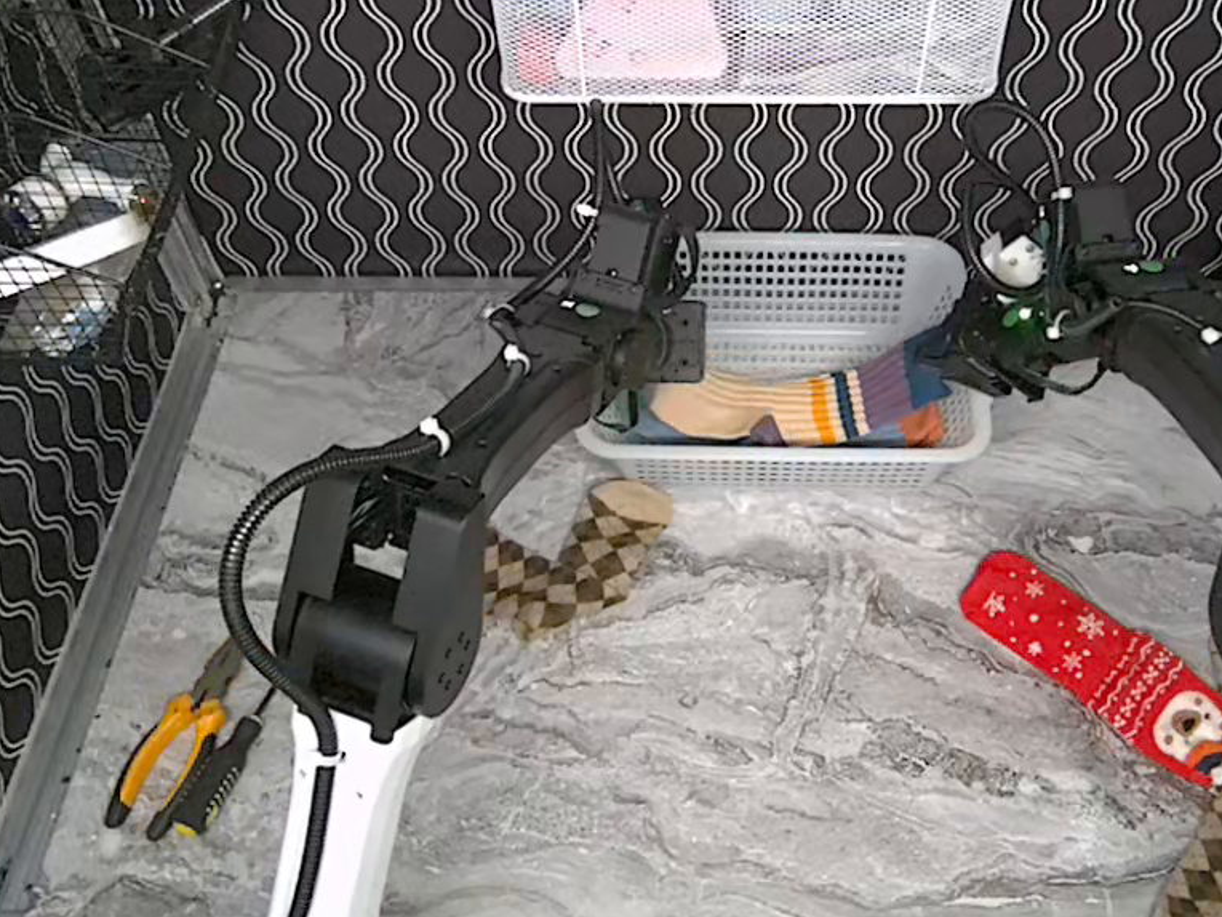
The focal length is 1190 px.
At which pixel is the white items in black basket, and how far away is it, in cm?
(59, 279), 74.4 cm
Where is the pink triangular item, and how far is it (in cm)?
(653, 16), 87.8 cm
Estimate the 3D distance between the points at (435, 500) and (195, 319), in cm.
78.9
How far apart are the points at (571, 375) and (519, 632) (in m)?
0.317
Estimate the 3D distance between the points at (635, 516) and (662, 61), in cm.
38.9
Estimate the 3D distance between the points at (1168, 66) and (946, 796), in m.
0.670
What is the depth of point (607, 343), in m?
0.768
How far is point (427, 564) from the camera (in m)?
0.596
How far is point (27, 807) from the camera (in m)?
0.937
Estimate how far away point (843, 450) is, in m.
1.073
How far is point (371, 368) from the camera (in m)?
1.168
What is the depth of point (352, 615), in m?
0.609
